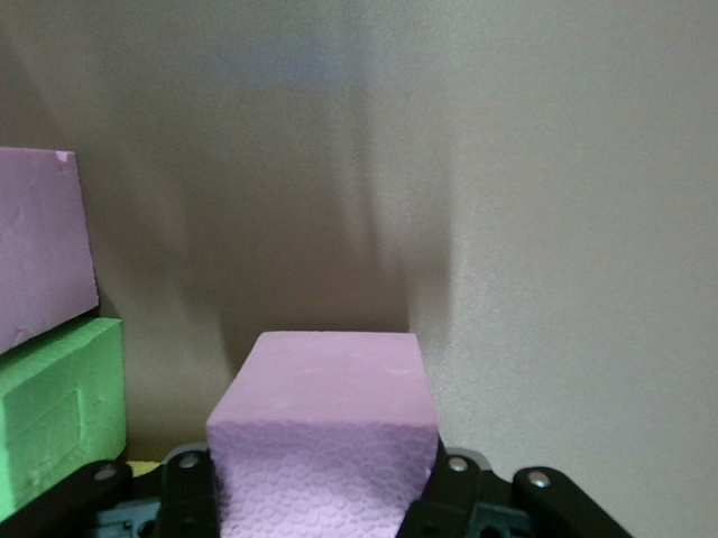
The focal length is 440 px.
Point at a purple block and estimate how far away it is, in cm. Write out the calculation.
Location: (48, 288)
Endpoints: (49, 150), (49, 328)
Size in the image = 328 - 150 = 178 px
Real size ~ 6.1 cm
Depth = focal length * real size / size in the image = 440 * 6.1 / 178 = 15.1 cm
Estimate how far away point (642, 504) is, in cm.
19.6
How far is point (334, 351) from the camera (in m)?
0.157
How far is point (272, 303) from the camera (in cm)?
17.2
